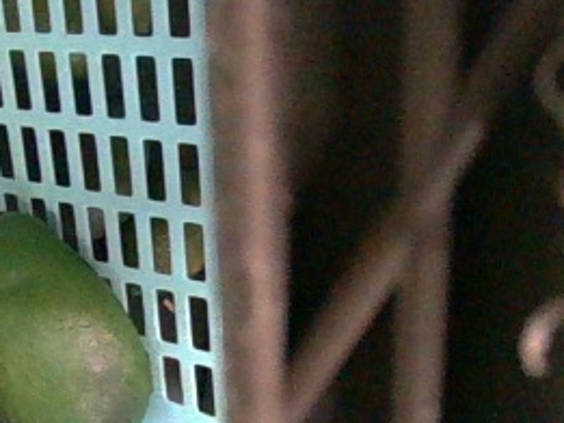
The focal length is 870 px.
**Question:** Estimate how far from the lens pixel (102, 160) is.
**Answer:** 11.5 inches

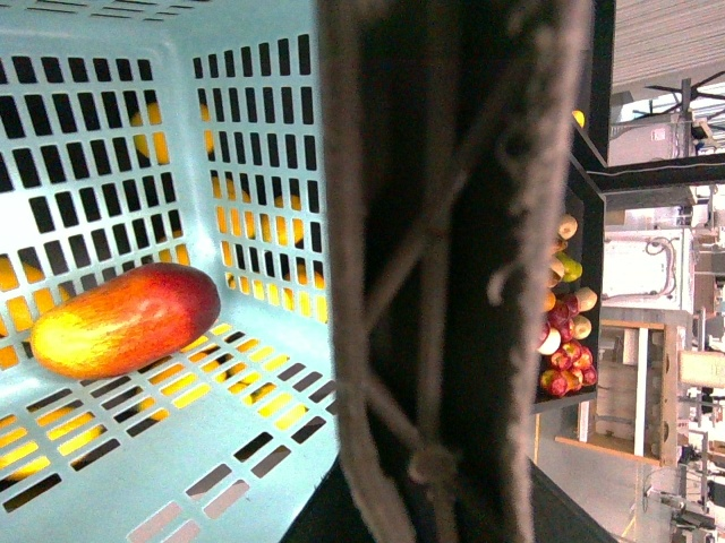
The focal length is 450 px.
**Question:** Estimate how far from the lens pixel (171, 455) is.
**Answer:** 9.4 inches

